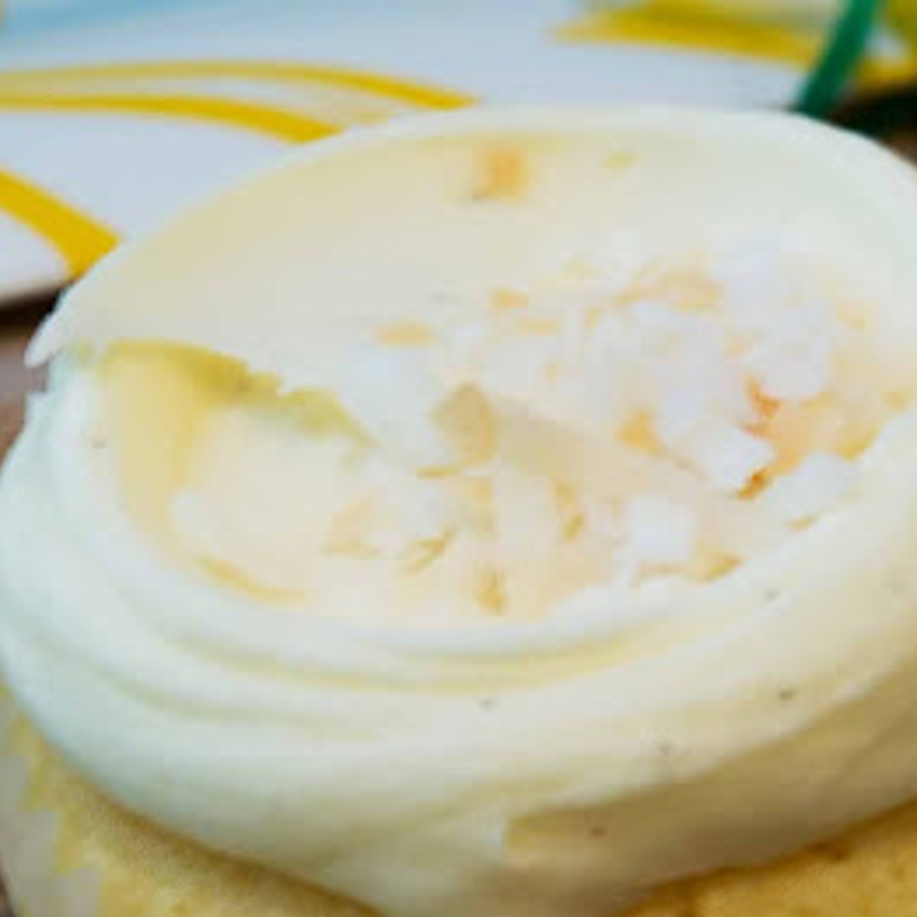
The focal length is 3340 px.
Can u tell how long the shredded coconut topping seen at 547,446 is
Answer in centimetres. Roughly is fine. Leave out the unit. 4
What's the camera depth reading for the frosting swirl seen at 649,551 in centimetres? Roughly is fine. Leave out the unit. 18
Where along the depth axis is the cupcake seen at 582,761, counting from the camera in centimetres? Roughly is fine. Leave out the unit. 17
